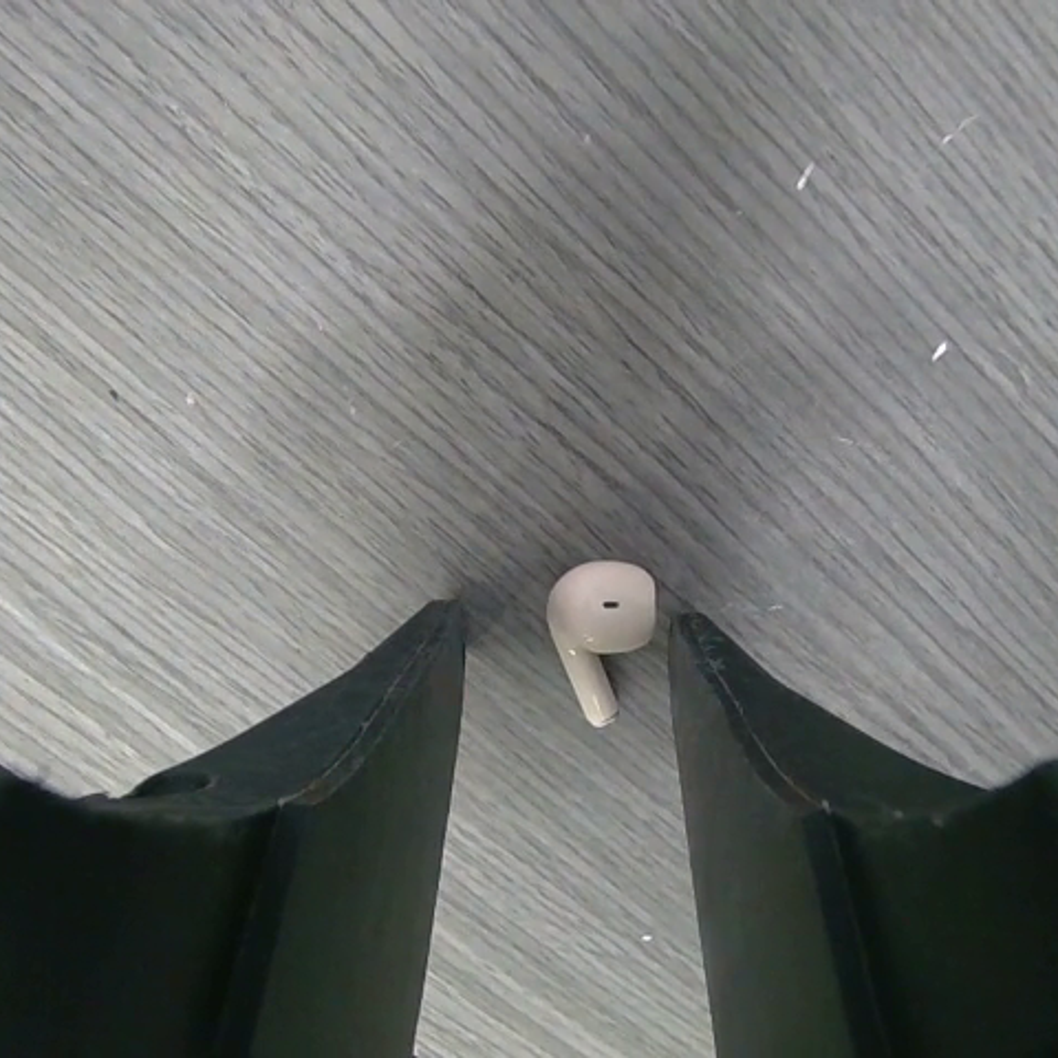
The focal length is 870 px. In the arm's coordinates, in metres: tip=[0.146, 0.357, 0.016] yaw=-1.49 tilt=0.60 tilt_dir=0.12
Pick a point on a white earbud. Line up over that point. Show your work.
White earbud: pixel (602, 611)
Spot straight below the gripper: (562, 631)
Gap right in the image ≈ 0.006 m
Gap up in the image ≈ 0.004 m
Image right, in the arm's axes = (cos(yaw), sin(yaw)) = (cos(-1.49), sin(-1.49)) = (0.081, -0.997)
Image up, in the arm's axes = (-sin(yaw), cos(yaw)) = (0.997, 0.081)
Move = gap right × image right + gap up × image up = 0.006 × (0.081, -0.997) + 0.004 × (0.997, 0.081) = (0.004, -0.006) m
Goal = tip + move = (0.146, 0.357) + (0.004, -0.006) = (0.150, 0.351) m
Distance to move = √(0.004² + (-0.006)²) = 0.007 m
Lined up before moving (within 0.02 m)? 0.007 < 0.02, so yes
